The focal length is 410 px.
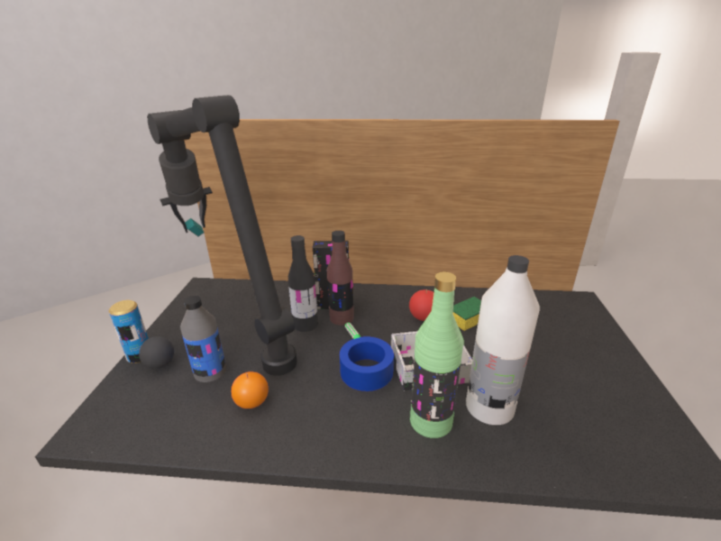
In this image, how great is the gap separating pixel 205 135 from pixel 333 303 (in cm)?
61.1

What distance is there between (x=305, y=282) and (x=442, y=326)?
0.39m

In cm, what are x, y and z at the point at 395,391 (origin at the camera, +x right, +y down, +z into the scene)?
(6.8, 23.8, 81.2)

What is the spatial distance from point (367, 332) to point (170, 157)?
56.4 cm

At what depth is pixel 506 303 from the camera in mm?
630

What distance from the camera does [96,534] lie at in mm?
1444

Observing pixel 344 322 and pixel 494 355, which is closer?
pixel 494 355

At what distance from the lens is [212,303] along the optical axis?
1.09 m

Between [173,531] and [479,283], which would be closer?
[479,283]

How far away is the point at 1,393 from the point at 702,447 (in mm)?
2717

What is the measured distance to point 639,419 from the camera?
2.445 feet

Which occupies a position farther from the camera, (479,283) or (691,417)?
(691,417)

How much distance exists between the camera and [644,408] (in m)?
0.77

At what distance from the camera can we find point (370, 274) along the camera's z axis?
1.32 m

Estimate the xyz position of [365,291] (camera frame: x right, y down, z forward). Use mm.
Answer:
(14, 58, 1135)

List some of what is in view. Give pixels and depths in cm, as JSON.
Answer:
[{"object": "can", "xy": [129, 328], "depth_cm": 84.8}, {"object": "sponge", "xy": [467, 313], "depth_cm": 97.8}, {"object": "bottle", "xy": [340, 282], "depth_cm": 94.5}]

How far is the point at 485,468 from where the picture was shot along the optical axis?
26.18 inches

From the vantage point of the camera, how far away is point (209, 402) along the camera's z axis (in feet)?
2.60
